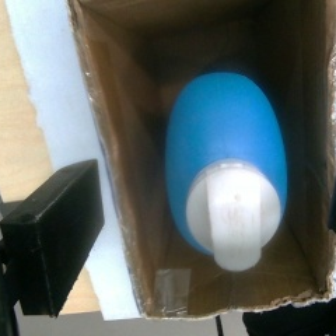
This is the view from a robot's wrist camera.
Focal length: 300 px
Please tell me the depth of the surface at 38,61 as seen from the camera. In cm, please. 29.8 centimetres.
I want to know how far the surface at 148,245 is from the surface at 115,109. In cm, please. 7.5 centimetres.
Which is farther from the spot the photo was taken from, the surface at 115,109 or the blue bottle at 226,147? The surface at 115,109.
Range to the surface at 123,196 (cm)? 14.4 centimetres.
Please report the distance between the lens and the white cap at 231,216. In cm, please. 9.8 centimetres.
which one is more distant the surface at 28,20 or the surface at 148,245 The surface at 28,20.
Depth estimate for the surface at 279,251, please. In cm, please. 17.7 centimetres.
